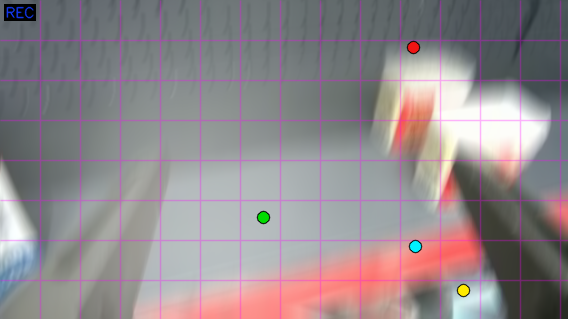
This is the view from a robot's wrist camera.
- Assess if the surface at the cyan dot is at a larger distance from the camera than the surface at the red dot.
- no
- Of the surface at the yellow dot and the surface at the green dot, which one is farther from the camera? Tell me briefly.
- the surface at the yellow dot
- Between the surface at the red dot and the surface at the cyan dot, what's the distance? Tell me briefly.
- approx 36.0cm
